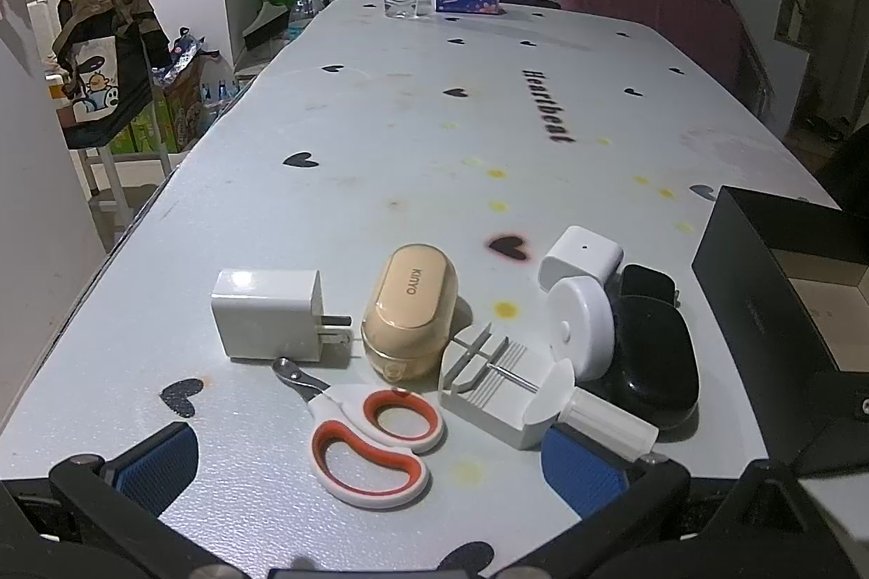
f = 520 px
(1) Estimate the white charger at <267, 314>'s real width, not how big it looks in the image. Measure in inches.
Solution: about 1.7 inches
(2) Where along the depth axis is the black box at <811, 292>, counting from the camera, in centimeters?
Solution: about 29.8 centimeters
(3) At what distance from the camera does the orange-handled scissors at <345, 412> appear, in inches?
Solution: about 9.4 inches
